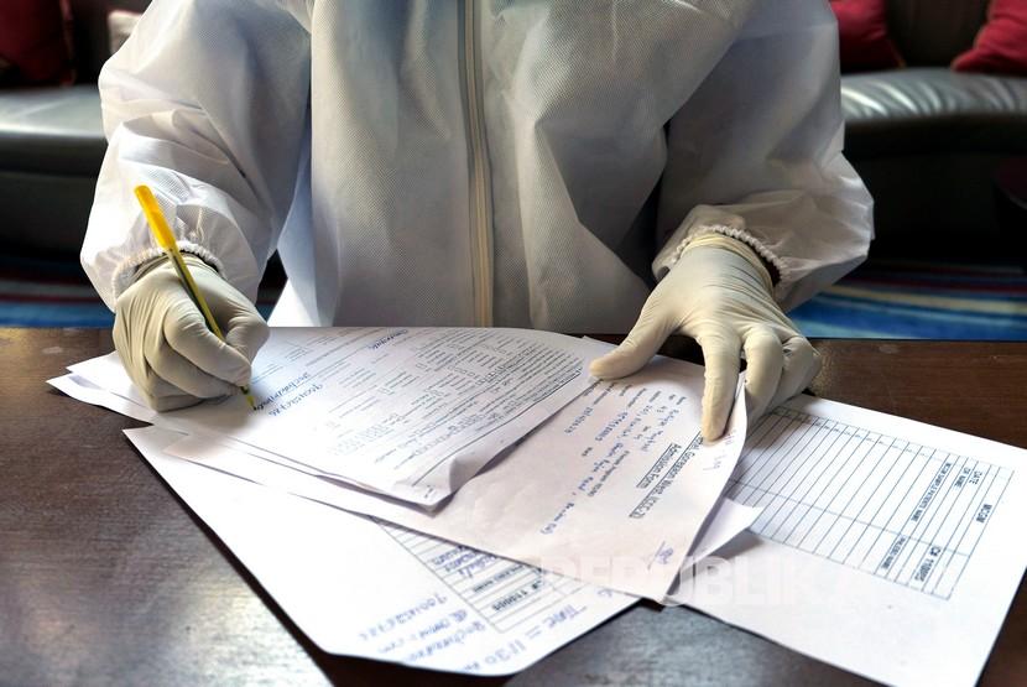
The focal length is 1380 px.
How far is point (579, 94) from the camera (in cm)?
80.3
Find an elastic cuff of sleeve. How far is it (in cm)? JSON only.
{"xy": [739, 238], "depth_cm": 79.4}
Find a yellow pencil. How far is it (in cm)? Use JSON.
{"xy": [180, 263], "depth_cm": 68.7}
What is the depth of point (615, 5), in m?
0.791
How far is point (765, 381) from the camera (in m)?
0.652
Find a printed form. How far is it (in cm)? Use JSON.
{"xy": [559, 480], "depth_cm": 60.3}
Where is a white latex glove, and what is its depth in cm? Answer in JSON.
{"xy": [721, 331], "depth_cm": 68.3}
